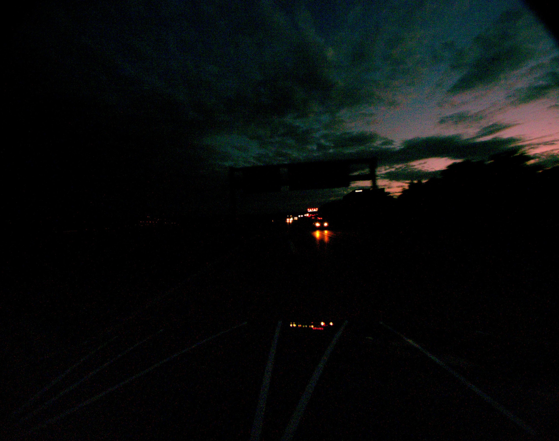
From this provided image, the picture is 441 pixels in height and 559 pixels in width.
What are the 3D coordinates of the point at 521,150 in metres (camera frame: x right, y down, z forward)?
(40.96, -12.33, 33.37)

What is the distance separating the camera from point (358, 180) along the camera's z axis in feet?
94.7

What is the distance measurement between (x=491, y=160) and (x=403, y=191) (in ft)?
86.7

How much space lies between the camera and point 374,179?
28557mm

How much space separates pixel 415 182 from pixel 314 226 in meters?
47.7

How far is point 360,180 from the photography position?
28876 millimetres

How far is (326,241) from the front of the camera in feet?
48.5

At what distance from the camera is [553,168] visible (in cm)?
2958

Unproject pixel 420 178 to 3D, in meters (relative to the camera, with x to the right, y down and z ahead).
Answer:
(40.05, -12.55, 56.10)

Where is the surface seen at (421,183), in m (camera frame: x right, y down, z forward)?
(40.04, -11.27, 55.99)

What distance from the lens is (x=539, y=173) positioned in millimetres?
29449

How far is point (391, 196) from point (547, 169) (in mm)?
41590

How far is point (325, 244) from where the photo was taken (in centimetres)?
1311

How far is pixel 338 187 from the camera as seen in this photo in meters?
29.5

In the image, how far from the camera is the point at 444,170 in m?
44.4
